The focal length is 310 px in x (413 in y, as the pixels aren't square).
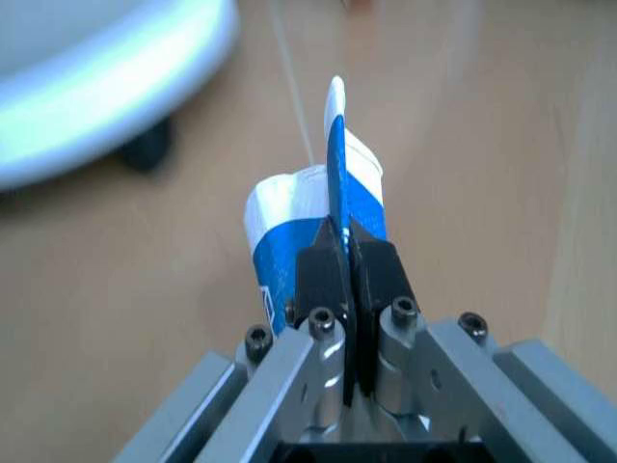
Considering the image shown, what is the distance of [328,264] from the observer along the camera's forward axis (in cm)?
10.7

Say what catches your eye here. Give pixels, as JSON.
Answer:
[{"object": "blue-and-white scrap", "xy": [336, 164]}]
